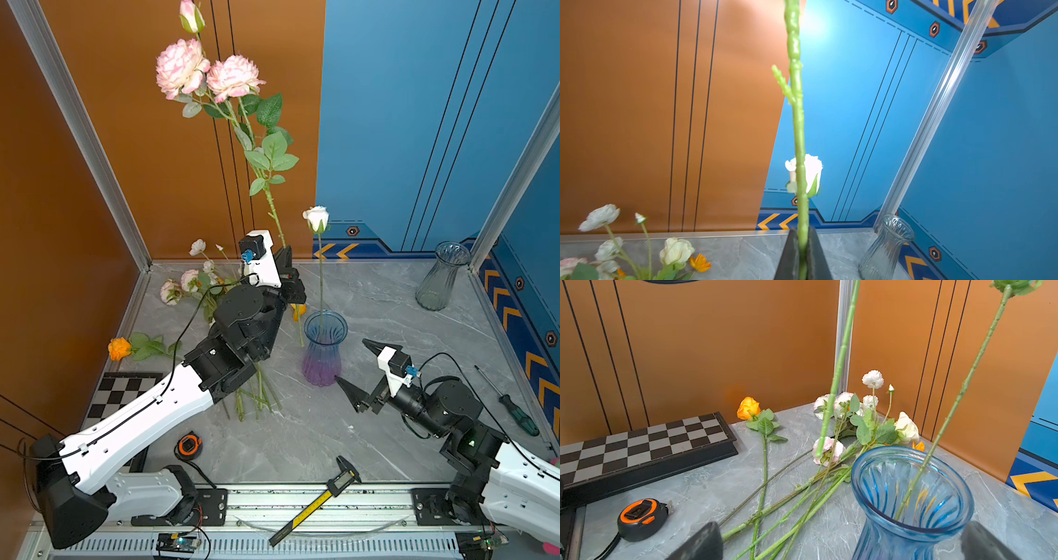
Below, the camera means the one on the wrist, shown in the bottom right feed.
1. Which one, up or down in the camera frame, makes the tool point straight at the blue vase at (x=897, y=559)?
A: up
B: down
B
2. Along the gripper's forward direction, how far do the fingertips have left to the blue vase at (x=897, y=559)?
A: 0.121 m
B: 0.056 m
B
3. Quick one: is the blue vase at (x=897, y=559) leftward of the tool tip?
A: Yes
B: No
B
